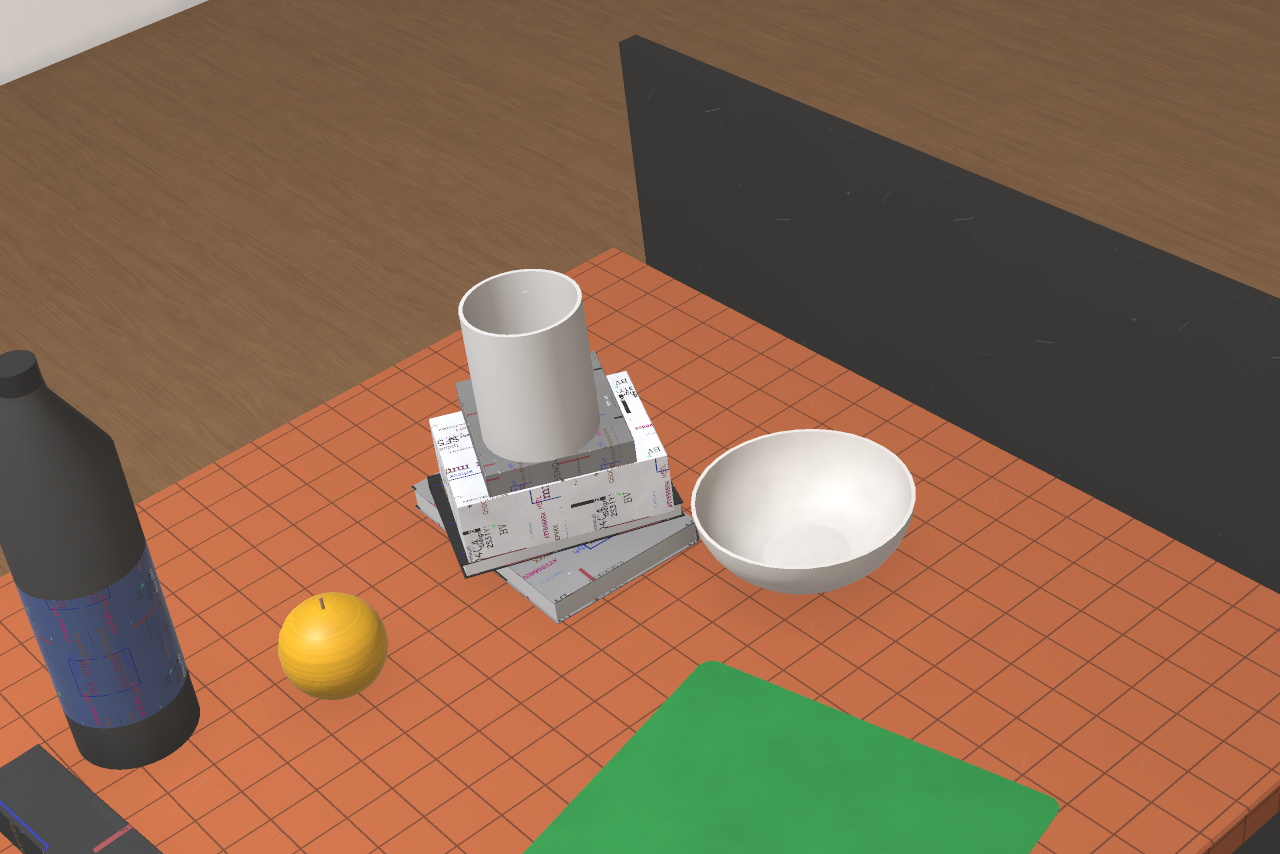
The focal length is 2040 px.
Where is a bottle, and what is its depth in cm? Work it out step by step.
Pixel: (88, 577)
Edge pixels: (13, 579), (144, 536)
Size in the image = √((144 − 13)² + (579 − 536)²) = 138 px
True size ≈ 8.7 cm
Distance from the camera = focal length × true size / size in the image = 2040 × 8.7 / 138 = 128.6 cm
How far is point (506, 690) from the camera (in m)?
1.43
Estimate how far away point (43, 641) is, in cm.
135.1
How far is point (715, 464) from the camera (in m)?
1.52
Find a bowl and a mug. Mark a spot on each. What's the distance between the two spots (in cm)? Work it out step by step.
Bowl: pixel (804, 509), depth ≈ 154.5 cm
Mug: pixel (531, 369), depth ≈ 141.3 cm
Offset in the image plane ≈ 22.4 cm
Depth offset = 154.5 − 141.3 = 13.2 cm
Distance = √(offset in the image plane² + depth offset²) = √(22.4² + 13.2²) = 26.0 cm
